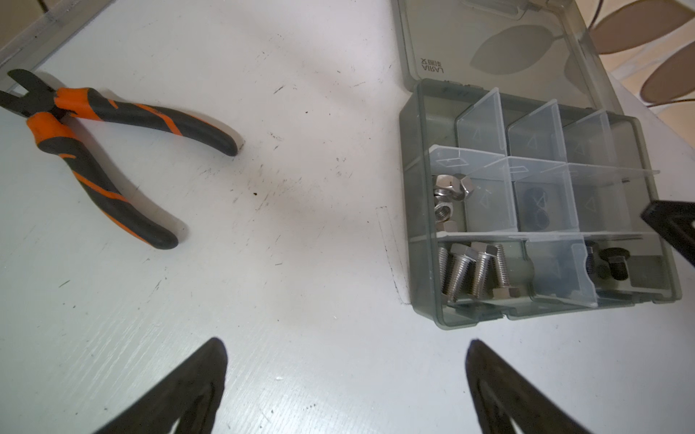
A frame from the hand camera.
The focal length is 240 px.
**Question:** How far does the TCP still need to travel forward to reach the level of the case at (409, 225) in m?
**Answer:** 0.138 metres.

**Question:** Lateral shift needed to align the end effector with the case at (409, 225) in m?
**Answer:** 0.059 metres to the right.

